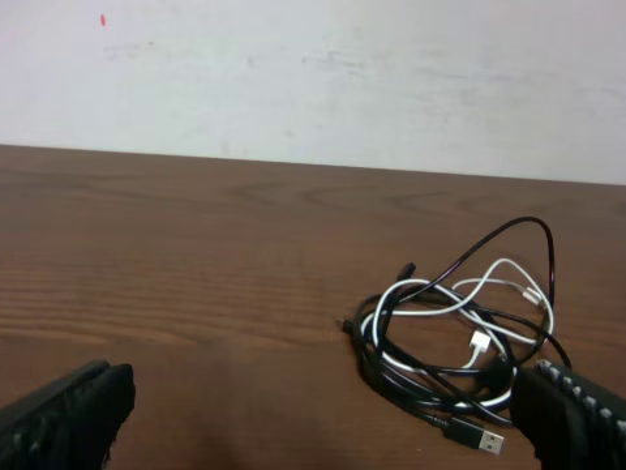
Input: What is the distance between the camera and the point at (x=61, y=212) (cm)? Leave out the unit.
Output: 45.0
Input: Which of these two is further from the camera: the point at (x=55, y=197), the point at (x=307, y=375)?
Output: point at (x=55, y=197)
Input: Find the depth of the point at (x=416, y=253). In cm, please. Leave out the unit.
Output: 43.9
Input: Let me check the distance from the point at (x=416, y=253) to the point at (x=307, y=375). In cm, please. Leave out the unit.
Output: 19.7
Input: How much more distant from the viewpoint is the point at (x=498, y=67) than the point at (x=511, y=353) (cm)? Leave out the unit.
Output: 22.9
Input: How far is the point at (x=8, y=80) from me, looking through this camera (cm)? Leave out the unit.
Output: 54.2
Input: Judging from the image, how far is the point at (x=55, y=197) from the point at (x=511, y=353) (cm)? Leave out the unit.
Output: 48.3
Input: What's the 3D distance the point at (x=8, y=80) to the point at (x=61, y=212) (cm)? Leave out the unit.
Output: 22.9
